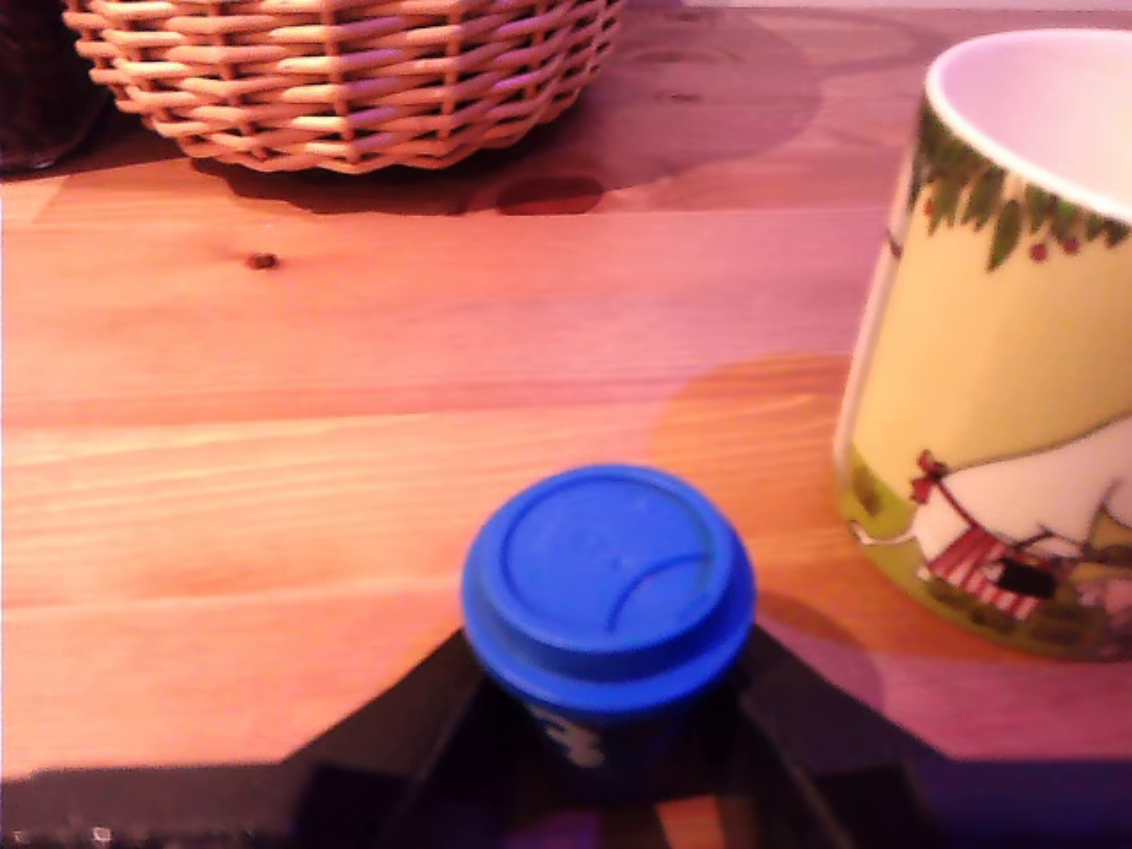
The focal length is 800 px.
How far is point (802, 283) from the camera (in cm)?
22.3
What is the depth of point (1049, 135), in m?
0.139
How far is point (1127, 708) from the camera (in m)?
0.128
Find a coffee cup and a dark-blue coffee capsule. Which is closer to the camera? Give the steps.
Coffee cup: at (1010, 405), depth ≈ 11.2 cm
Dark-blue coffee capsule: at (605, 575), depth ≈ 8.7 cm
Depths: 8.7 < 11.2
Closer: dark-blue coffee capsule
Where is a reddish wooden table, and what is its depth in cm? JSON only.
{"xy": [266, 443], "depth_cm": 17.1}
